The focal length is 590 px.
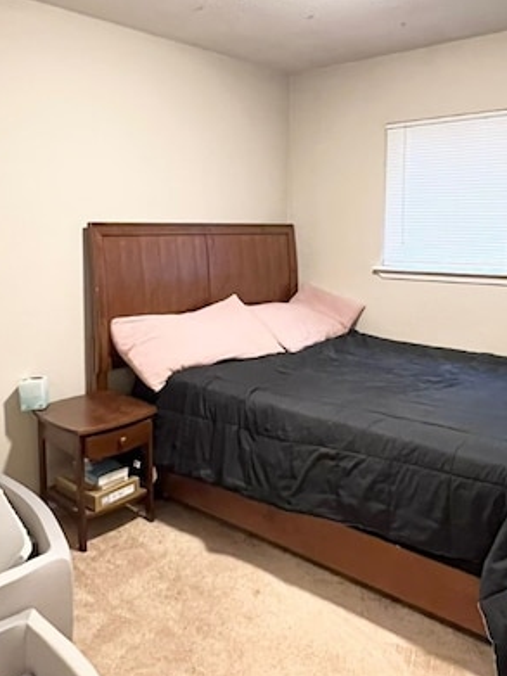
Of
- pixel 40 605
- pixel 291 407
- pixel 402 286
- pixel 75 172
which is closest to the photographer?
pixel 40 605

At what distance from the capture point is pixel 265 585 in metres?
2.38

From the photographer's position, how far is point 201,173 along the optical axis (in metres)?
3.44

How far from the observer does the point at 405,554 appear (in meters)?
2.11

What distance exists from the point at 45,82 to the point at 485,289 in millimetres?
2512

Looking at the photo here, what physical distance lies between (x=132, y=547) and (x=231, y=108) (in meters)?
2.53

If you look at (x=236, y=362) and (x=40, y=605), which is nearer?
(x=40, y=605)

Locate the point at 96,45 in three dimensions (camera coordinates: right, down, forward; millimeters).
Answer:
(-790, -1473, 2809)

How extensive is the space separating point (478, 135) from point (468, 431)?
6.23 feet

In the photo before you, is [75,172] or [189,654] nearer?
[189,654]

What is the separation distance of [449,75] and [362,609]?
2.74 meters

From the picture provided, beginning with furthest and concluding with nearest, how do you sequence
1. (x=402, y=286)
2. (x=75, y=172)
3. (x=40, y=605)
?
(x=402, y=286)
(x=75, y=172)
(x=40, y=605)

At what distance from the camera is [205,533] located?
276 centimetres

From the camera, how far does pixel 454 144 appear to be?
332cm

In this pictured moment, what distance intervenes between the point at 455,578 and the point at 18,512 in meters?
1.55

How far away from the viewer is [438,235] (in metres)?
3.44

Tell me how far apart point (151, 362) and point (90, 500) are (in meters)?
0.69

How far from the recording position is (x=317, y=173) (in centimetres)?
388

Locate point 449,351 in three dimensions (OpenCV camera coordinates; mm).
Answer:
(1090, 55, 3391)

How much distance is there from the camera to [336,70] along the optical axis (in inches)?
146

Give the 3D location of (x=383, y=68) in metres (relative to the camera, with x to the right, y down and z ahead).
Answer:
(0.78, -1.66, 3.50)

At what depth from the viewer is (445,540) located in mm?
1971
